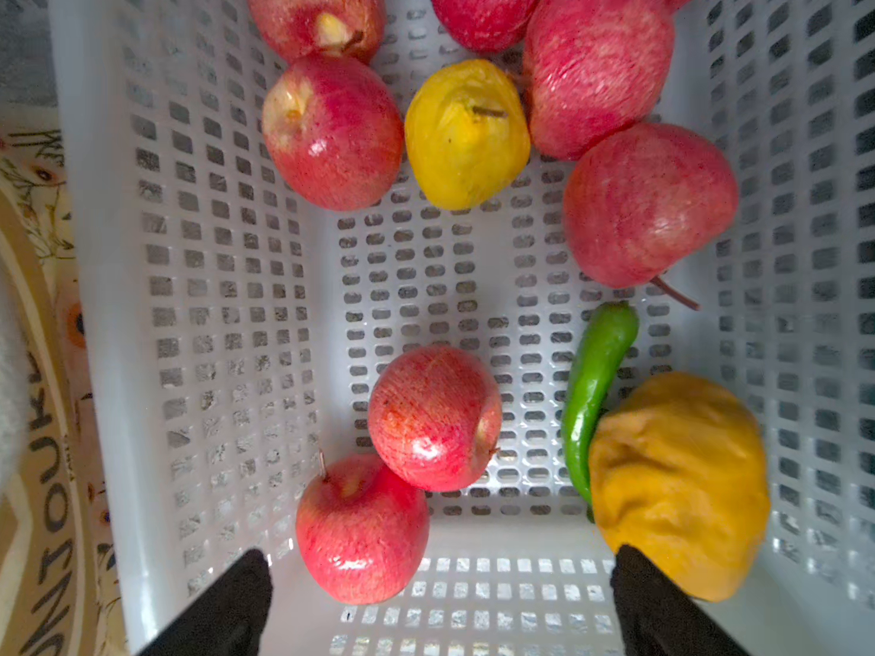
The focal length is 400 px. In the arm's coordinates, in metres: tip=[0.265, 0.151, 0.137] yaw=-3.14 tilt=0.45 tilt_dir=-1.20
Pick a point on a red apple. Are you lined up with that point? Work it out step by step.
Red apple: pixel (436, 401)
Going straight down, the gripper lands at: (466, 469)
Gap right in the picture ≈ -0.012 m
Gap up in the picture ≈ 0.027 m
Picture right, in the arm's axes = (cos(yaw), sin(yaw)) = (cos(-3.14), sin(-3.14)) = (-1.000, -0.002)
Picture up, in the arm's axes = (-sin(yaw), cos(yaw)) = (0.002, -1.000)
Move = gap right × picture right + gap up × picture up = -0.012 × (-1.000, -0.002) + 0.027 × (0.002, -1.000) = (0.012, -0.027) m
Goal = tip + move = (0.265, 0.151) + (0.012, -0.027) = (0.277, 0.124) m
Distance to move = √(0.012² + (-0.027)²) = 0.030 m
Lined up (within 0.02 m)? 0.030 ≥ 0.02, so no
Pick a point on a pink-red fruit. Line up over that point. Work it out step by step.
Pink-red fruit: pixel (653, 186)
Going straight down, the gripper lands at: (466, 469)
Gap right in the picture ≈ 0.066 m
Gap up in the picture ≈ 0.100 m
Picture right, in the arm's axes = (cos(yaw), sin(yaw)) = (cos(-3.14), sin(-3.14)) = (-1.000, -0.002)
Picture up, in the arm's axes = (-sin(yaw), cos(yaw)) = (0.002, -1.000)
Move = gap right × picture right + gap up × picture up = 0.066 × (-1.000, -0.002) + 0.100 × (0.002, -1.000) = (-0.066, -0.100) m
Goal = tip + move = (0.265, 0.151) + (-0.066, -0.100) = (0.199, 0.051) m
Distance to move = √((-0.066)² + (-0.100)²) = 0.120 m
Lined up before the move (within 0.02 m)? 0.120 ≥ 0.02, so no
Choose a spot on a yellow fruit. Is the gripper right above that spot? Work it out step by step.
Yellow fruit: pixel (676, 454)
Going straight down, the gripper lands at: (466, 469)
Gap right in the picture ≈ 0.079 m
Gap up in the picture ≈ 0.010 m
Picture right, in the arm's axes = (cos(yaw), sin(yaw)) = (cos(-3.14), sin(-3.14)) = (-1.000, -0.002)
Picture up, in the arm's axes = (-sin(yaw), cos(yaw)) = (0.002, -1.000)
Move = gap right × picture right + gap up × picture up = 0.079 × (-1.000, -0.002) + 0.010 × (0.002, -1.000) = (-0.079, -0.010) m
Goal = tip + move = (0.265, 0.151) + (-0.079, -0.010) = (0.186, 0.141) m
Distance to move = √((-0.079)² + (-0.010)²) = 0.080 m
Lined up (within 0.02 m)? 0.080 ≥ 0.02, so no
